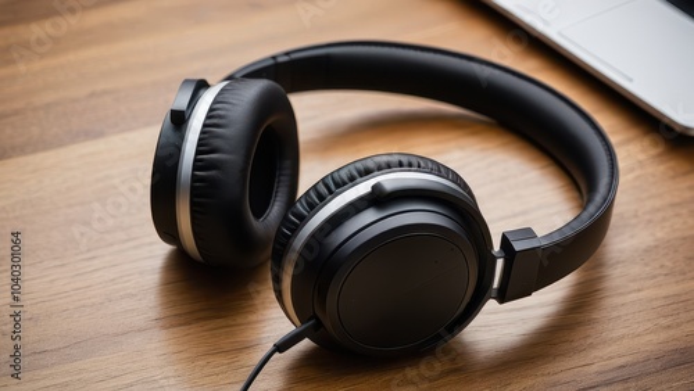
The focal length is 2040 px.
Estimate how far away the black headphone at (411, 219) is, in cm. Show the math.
Opposite edges: (150, 193), (617, 193)
True size parallel to the image plane ≈ 18.3 cm
Size in pixels = 617 - 150 = 467 px
Distance = focal length × true size / size in pixels = 2040 × 18.3 / 467 = 79.9 cm
